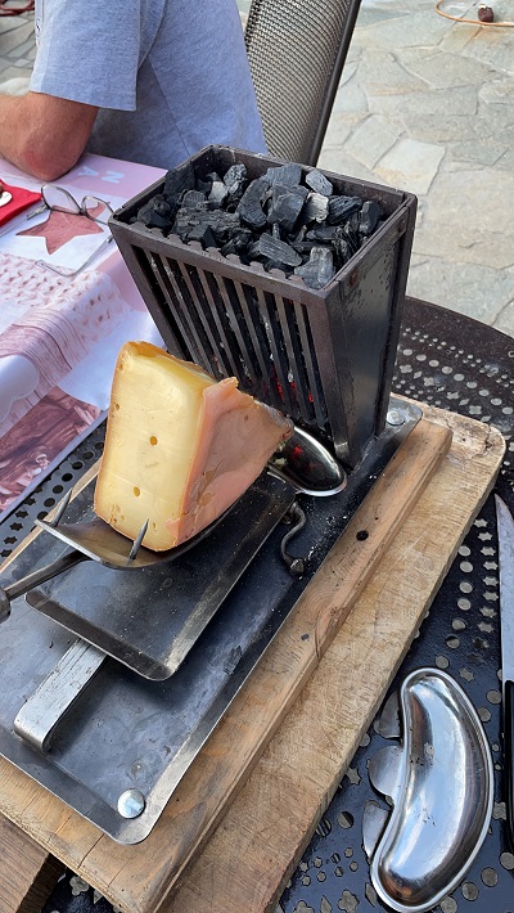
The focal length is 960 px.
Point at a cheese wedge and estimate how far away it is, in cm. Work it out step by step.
Position in the image: (179, 448)
Edge pixels: (132, 538), (210, 376)
Size in the image = √((210 − 132)² + (538 − 376)²) = 180 px
Real size ≈ 11.8 cm
Distance from the camera = focal length × real size / size in the image = 960 × 11.8 / 180 = 62.9 cm
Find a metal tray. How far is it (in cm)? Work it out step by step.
Position in the image: (159, 590)
Edge pixels: (75, 632), (293, 498)
Size in the image = √((293 − 75)² + (632 − 498)²) = 256 px
Real size ≈ 17.6 cm
Distance from the camera = focal length × real size / size in the image = 960 × 17.6 / 256 = 66.0 cm
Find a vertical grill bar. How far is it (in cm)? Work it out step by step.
Position in the image: (275, 351)
Edge pixels: (260, 288), (289, 414)
Size in the image = √((289 − 260)² + (414 − 288)²) = 129 px
Real size ≈ 8.9 cm
Distance from the camera = focal length × real size / size in the image = 960 × 8.9 / 129 = 66.2 cm
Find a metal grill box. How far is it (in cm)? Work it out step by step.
Position in the image: (282, 311)
Edge pixels: (112, 219), (392, 370)
Size in the image = √((392 − 112)² + (370 − 219)²) = 318 px
Real size ≈ 22.0 cm
Distance from the camera = focal length × real size / size in the image = 960 × 22.0 / 318 = 66.4 cm
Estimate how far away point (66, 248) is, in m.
0.878
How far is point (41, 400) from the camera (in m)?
0.836
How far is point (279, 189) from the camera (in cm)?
65.1
